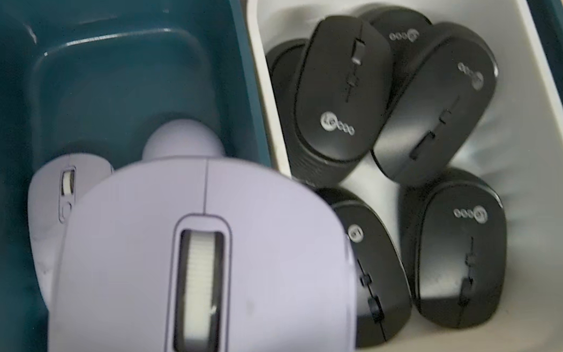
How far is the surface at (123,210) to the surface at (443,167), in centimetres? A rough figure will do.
approx 23 cm

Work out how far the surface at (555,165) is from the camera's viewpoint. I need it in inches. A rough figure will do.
Maybe 10 in.

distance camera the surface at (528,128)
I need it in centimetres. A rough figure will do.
About 26 cm.

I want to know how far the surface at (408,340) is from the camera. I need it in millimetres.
248 mm from the camera.

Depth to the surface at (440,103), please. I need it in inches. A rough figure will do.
The surface at (440,103) sits about 10 in away.

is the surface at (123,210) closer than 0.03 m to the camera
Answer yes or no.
no

